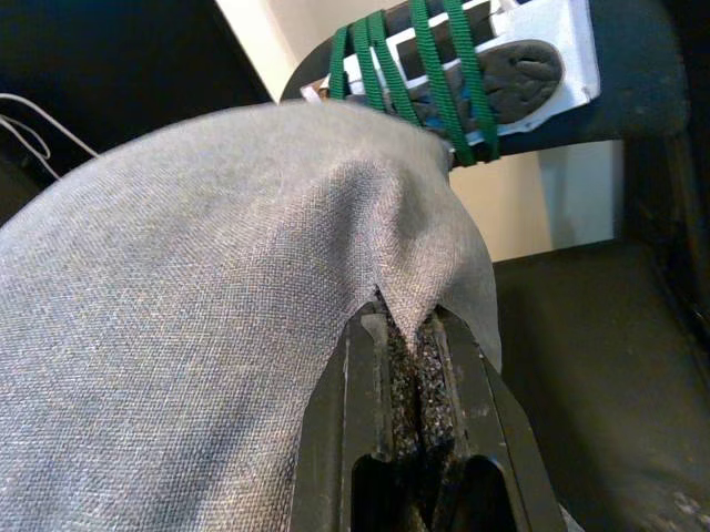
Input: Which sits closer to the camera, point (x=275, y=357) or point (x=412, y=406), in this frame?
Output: Point (x=412, y=406).
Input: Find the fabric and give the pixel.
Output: (x=416, y=321)
